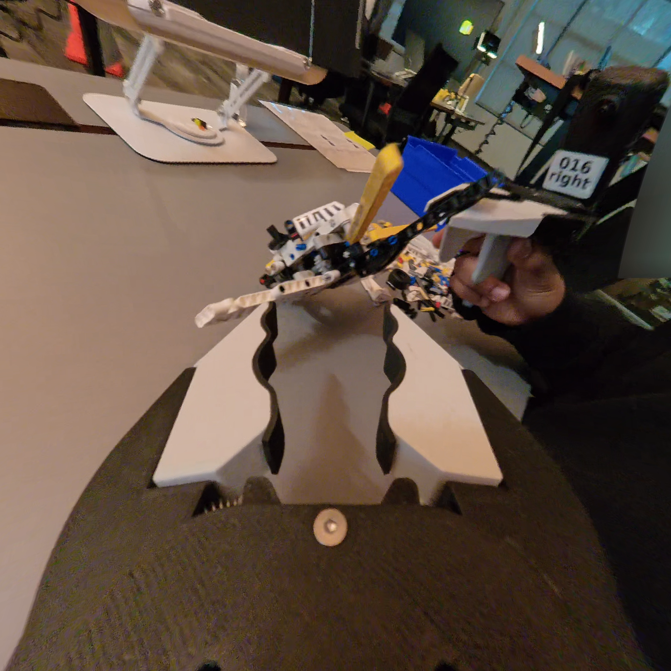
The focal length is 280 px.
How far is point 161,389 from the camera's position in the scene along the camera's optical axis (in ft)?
0.632

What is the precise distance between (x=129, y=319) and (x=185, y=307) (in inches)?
1.60

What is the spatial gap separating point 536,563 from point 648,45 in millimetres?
7505

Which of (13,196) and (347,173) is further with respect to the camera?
(347,173)

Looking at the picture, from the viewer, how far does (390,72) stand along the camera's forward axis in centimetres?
289.8

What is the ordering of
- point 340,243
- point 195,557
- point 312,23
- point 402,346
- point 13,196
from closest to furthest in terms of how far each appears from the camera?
point 195,557 < point 402,346 < point 340,243 < point 13,196 < point 312,23

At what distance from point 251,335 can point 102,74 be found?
2.198 meters

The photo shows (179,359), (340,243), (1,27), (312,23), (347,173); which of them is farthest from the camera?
(1,27)

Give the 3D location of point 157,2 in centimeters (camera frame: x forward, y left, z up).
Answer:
(25.0, 15.8, 29.5)

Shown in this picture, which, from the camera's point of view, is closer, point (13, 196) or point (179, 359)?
point (179, 359)

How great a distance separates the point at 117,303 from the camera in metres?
0.218

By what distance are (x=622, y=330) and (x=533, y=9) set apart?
7.333m

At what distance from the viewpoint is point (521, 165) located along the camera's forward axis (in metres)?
1.530

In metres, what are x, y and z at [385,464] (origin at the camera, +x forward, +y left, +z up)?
(0.079, -0.014, -0.036)

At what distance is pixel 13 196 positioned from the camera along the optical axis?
0.793 ft

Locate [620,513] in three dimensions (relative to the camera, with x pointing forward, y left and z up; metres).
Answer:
(0.186, -0.189, -0.118)

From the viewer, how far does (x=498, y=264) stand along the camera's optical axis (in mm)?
223

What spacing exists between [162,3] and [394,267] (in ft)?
1.165

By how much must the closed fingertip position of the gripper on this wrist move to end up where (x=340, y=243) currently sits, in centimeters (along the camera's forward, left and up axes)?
(3.3, -0.4, 4.6)

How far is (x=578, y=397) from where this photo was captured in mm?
312

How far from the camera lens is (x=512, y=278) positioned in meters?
0.264

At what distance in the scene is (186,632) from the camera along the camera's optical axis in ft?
0.129

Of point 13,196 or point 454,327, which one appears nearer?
point 13,196

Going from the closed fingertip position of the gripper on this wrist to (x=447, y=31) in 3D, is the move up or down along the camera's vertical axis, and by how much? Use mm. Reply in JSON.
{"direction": "up", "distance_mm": 4903}

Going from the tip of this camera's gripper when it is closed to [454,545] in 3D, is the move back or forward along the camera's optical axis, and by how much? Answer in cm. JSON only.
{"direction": "back", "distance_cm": 10.5}

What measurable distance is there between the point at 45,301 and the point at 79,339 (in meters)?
0.041

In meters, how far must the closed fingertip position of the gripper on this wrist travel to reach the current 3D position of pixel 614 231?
2.735
